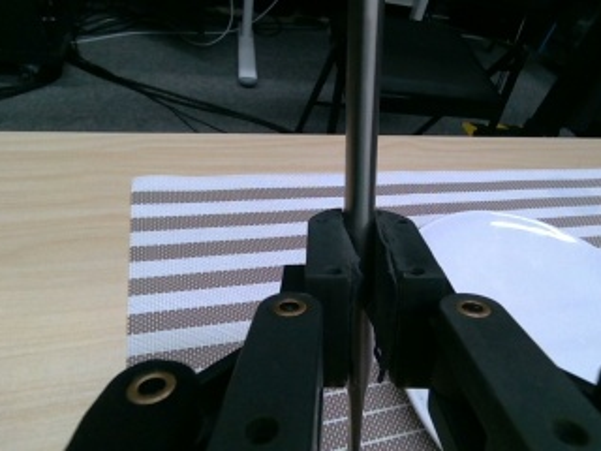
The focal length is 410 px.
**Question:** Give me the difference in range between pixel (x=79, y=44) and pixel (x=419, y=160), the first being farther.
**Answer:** 1.290 meters.

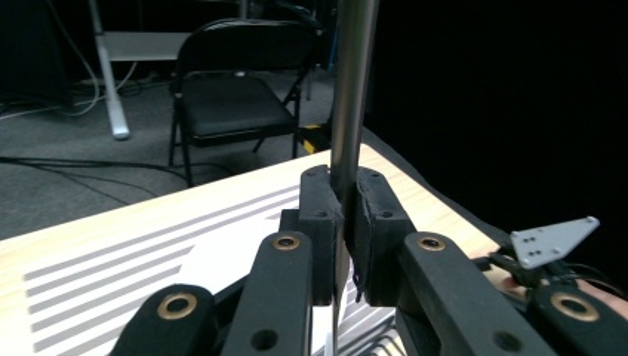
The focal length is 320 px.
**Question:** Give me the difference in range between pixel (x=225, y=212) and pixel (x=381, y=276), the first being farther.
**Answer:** 0.407 meters.

